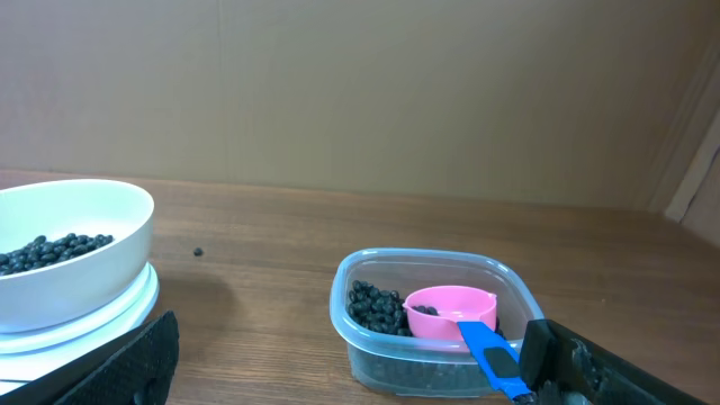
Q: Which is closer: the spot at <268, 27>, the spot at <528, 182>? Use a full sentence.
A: Measured from the camera, the closer of the spot at <268, 27> and the spot at <528, 182> is the spot at <268, 27>.
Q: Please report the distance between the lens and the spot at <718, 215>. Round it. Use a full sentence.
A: In camera coordinates, the spot at <718, 215> has a depth of 22 inches.
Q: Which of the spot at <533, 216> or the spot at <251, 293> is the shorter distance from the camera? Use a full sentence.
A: When the spot at <533, 216> and the spot at <251, 293> are compared by distance to the camera, the closer is the spot at <251, 293>.
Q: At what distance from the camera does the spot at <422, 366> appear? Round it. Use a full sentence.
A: The picture puts the spot at <422, 366> at a depth of 10 inches.
